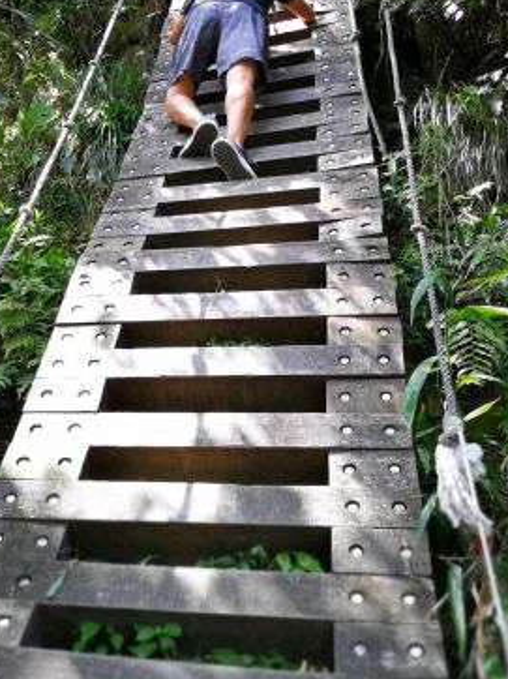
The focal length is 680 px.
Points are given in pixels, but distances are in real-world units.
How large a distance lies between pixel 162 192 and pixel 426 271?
4.50 feet

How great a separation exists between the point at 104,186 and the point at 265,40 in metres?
1.23

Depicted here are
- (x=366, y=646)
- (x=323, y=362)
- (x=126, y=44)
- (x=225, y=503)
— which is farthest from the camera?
(x=126, y=44)

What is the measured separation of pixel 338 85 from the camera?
11.5ft

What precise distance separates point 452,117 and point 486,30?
82 centimetres

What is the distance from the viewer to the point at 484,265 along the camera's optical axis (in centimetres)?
269

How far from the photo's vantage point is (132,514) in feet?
5.46

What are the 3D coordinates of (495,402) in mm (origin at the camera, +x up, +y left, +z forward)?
(-184, -716, 2070)

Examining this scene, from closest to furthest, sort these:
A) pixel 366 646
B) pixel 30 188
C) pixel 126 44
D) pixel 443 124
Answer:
pixel 366 646
pixel 443 124
pixel 30 188
pixel 126 44

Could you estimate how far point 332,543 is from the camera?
1579 millimetres

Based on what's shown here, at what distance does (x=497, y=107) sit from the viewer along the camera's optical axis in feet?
10.7

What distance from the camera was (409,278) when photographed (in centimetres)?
277

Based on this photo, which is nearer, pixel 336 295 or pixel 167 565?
pixel 167 565

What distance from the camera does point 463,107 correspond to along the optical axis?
10.8 feet

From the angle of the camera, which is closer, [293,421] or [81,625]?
[81,625]

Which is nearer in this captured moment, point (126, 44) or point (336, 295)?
point (336, 295)

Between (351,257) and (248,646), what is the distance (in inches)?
54.4

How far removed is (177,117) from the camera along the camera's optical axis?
11.3 ft

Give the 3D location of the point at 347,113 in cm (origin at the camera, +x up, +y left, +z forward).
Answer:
(110, -45, 329)

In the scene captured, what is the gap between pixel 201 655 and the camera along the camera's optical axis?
57.8 inches

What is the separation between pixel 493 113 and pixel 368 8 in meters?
1.67

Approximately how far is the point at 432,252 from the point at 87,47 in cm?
376

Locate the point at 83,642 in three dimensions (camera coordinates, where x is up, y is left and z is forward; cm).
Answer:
(-65, 37, 147)
